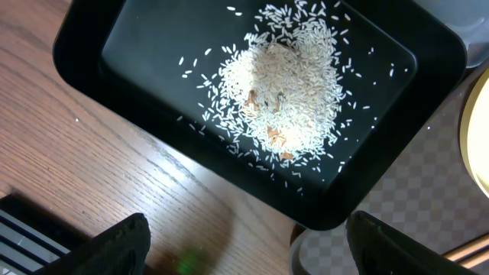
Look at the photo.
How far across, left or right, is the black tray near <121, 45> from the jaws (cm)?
left: 11.1

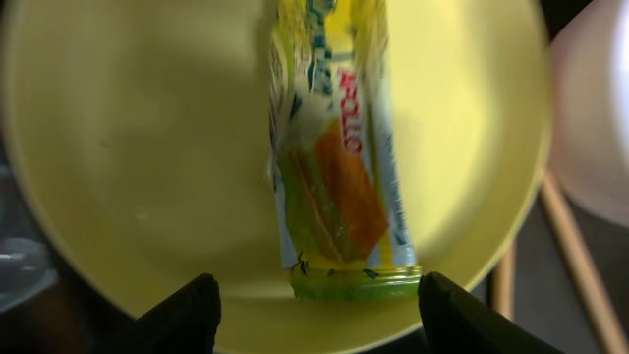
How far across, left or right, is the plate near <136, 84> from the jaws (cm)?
left: 6.9

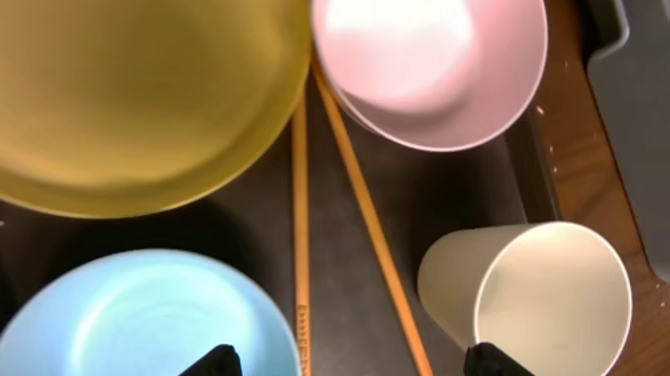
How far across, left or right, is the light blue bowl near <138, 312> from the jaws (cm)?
left: 10.4

